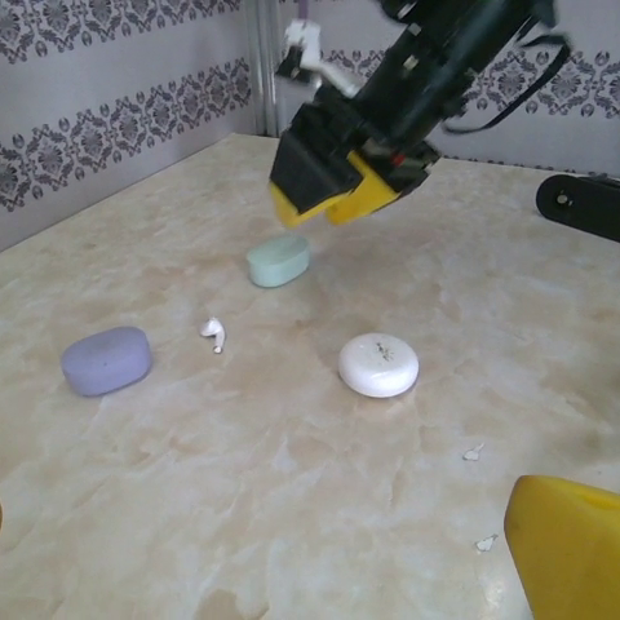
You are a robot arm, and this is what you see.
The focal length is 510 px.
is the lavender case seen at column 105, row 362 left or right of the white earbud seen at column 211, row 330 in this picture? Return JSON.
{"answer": "left"}
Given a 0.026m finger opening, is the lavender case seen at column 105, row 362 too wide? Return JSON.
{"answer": true}
